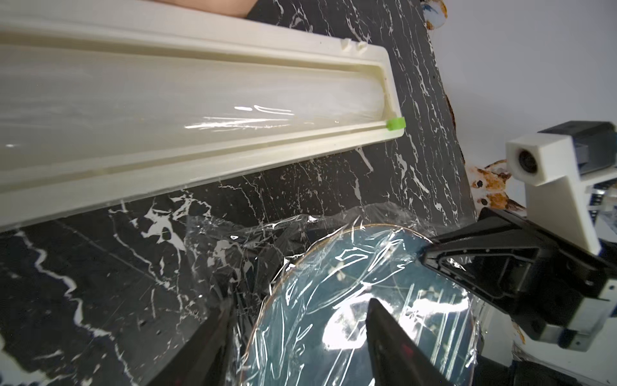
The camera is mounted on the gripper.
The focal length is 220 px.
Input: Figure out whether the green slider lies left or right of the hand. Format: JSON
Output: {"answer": "right"}
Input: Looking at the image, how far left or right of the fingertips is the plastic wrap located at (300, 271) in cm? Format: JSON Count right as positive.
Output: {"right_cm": -0.1}
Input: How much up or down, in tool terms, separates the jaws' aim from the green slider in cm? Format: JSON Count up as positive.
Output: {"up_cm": 4.5}
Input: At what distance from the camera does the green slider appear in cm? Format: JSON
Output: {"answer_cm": 21.4}
